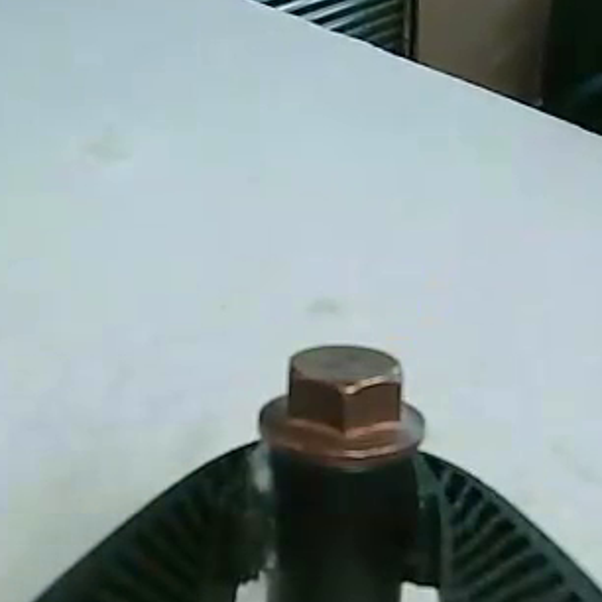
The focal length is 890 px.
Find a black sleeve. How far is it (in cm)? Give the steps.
Location: (341, 581)
Edges: (268, 579), (400, 583)
Apparent size = sqrt((400 - 268)^2 + (583 - 579)^2) = 132 px
Physical size: about 1.8 cm
Depth = focal length * physical size / apparent size = 890 * 1.8 / 132 = 12.1 cm
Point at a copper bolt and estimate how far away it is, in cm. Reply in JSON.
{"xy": [345, 396], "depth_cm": 11.5}
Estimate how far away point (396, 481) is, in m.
0.119
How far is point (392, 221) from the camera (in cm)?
36.2
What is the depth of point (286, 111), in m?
0.421
